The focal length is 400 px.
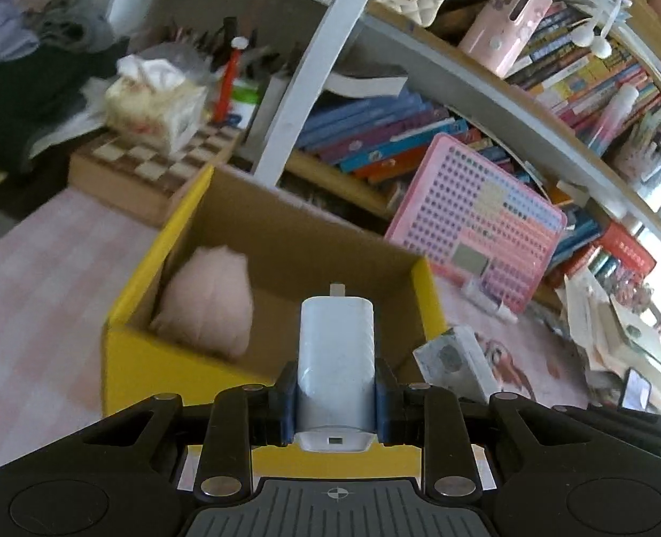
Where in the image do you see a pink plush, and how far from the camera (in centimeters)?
[210, 303], 29.7 centimeters

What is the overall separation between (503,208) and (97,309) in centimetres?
62.8

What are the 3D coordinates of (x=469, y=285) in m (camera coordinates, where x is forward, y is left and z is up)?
(0.634, -0.230, -0.027)

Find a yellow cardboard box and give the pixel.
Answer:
(141, 356)

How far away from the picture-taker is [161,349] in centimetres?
19.0

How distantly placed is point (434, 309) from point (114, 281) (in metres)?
0.301

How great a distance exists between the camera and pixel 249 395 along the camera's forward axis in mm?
96

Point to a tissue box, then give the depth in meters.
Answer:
(157,109), 0.420 meters

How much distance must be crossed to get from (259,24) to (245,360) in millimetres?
722

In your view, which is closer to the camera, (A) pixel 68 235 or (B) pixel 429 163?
(A) pixel 68 235

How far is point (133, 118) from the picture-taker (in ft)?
1.374

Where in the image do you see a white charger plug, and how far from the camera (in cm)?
[337, 364], 11.9 cm

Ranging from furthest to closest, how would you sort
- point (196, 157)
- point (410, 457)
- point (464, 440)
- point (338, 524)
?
1. point (196, 157)
2. point (410, 457)
3. point (464, 440)
4. point (338, 524)

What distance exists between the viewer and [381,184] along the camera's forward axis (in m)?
0.701

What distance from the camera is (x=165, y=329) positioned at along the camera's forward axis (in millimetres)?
294

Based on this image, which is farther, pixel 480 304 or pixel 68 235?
pixel 480 304

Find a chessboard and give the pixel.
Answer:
[146,165]

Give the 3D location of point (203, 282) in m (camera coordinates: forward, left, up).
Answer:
(0.303, 0.100, -0.011)

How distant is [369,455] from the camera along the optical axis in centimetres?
25.0

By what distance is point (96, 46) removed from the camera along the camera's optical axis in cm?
43.8

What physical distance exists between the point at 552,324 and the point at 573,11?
61.8 cm

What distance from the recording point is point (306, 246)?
0.397m
